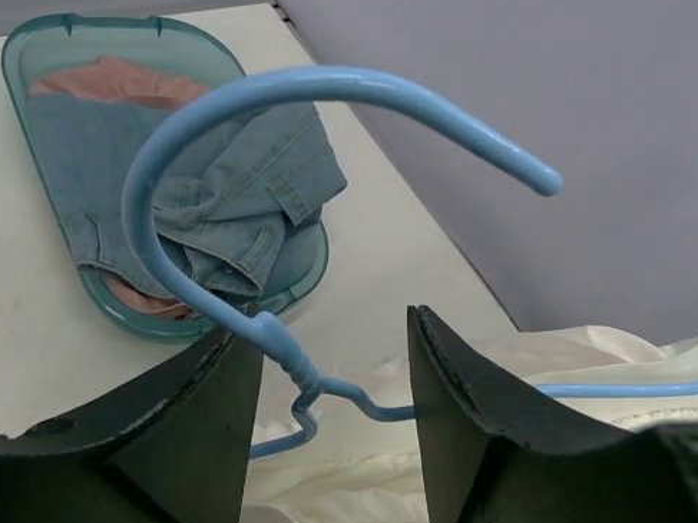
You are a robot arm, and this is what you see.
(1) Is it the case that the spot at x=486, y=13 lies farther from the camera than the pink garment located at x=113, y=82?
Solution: yes
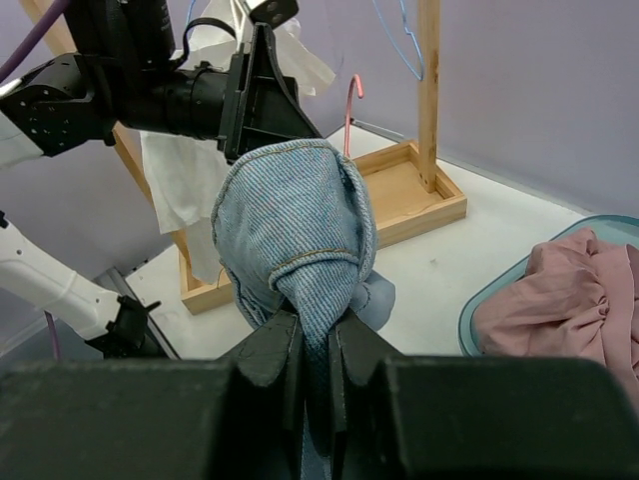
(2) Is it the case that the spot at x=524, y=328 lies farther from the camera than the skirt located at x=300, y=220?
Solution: yes
